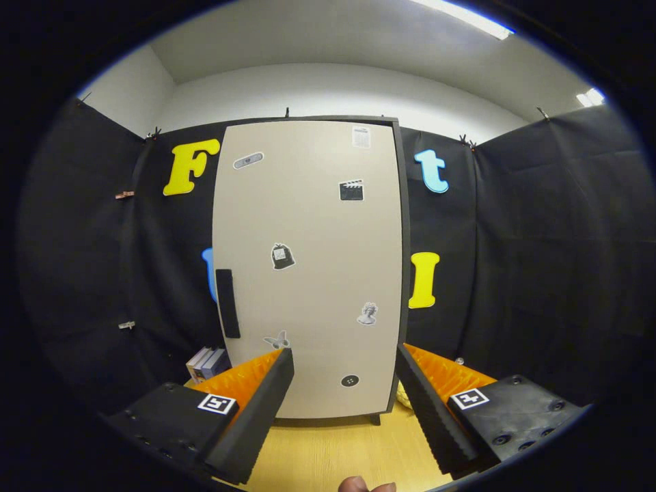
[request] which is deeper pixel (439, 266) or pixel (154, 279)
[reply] Pixel (439, 266) is the farther one.
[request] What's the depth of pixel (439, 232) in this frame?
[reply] Roughly 40.8in from the viewpoint.
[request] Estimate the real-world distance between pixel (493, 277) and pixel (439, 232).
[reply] They're about 16.0in apart.
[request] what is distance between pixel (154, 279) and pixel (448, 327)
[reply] Roughly 58.4in.
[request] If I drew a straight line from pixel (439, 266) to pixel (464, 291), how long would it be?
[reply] Looks like 9.7in.
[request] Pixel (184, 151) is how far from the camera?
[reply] Approximately 29.7in.
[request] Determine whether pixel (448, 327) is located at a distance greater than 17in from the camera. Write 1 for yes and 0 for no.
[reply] 1
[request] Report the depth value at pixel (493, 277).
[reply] About 36.4in from the camera.
